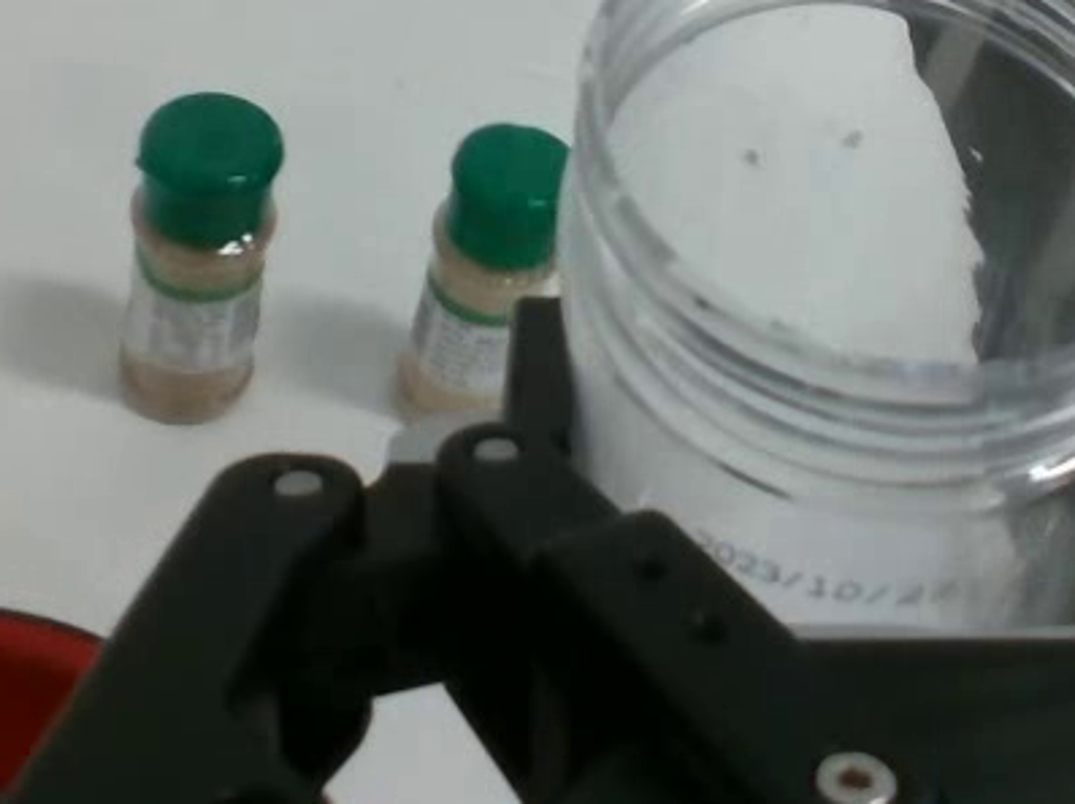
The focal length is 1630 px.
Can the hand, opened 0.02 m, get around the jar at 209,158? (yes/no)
no
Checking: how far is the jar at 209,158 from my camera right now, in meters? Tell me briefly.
The depth is 0.410 m.
